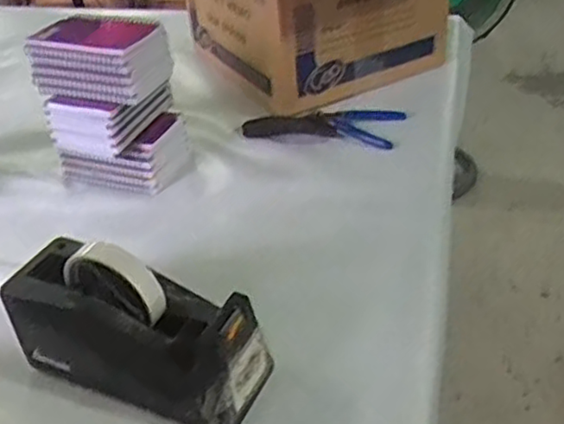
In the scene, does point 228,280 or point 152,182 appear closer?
point 228,280

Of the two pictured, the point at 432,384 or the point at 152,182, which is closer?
the point at 432,384

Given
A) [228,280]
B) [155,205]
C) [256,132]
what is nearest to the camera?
[228,280]

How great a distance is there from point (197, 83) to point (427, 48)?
33.6 cm

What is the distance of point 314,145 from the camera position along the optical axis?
833 millimetres

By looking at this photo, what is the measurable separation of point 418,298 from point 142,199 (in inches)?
13.37

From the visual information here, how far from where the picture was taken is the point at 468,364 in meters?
1.51

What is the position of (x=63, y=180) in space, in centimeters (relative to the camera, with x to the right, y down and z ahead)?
(-25.7, -3.7, 80.1)

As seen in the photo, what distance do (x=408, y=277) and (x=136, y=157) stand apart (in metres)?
0.33

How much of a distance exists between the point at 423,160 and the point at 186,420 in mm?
429

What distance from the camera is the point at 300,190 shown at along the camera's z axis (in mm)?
760

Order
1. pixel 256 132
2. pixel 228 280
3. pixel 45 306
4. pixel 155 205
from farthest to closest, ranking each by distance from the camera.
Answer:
1. pixel 256 132
2. pixel 155 205
3. pixel 228 280
4. pixel 45 306

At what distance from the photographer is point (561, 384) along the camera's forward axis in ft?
4.90

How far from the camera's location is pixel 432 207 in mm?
723

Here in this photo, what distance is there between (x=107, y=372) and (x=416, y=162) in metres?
0.44

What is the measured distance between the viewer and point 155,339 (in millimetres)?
505

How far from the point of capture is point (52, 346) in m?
0.55

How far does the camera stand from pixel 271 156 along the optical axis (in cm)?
82.6

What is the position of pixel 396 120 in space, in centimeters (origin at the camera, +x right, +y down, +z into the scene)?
(14.6, -11.5, 85.9)

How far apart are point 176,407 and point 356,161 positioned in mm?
396

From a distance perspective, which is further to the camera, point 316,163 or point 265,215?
point 316,163

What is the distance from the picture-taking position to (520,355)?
153.5cm

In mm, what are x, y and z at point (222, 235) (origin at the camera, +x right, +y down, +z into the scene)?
(-61, 24, 701)
